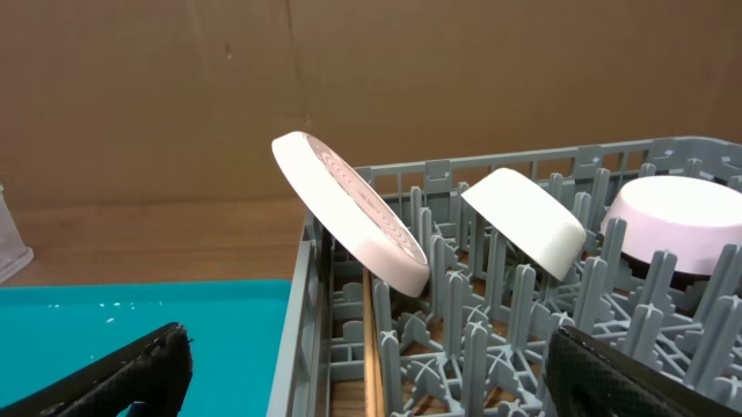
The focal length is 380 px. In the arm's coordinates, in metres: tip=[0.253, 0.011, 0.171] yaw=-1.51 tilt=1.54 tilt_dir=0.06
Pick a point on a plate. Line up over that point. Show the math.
Plate: at (348, 214)
Going straight down, the gripper lands: below the image
Offset right in the image ≈ -0.016 m
Offset up in the image ≈ 0.151 m
Image right, in the arm's axes = (cos(yaw), sin(yaw)) = (cos(-1.51), sin(-1.51)) = (0.061, -0.998)
Image up, in the arm's axes = (-sin(yaw), cos(yaw)) = (0.998, 0.061)
Move = offset right · image right + offset up · image up = -0.016 · (0.061, -0.998) + 0.151 · (0.998, 0.061) = (0.150, 0.025) m
Target = tip + move = (0.253, 0.011) + (0.150, 0.025) = (0.403, 0.036) m
Distance to move = √(0.150² + 0.025²) = 0.152 m
Already lined up (within 0.02 m)? 0.152 ≥ 0.02, so no
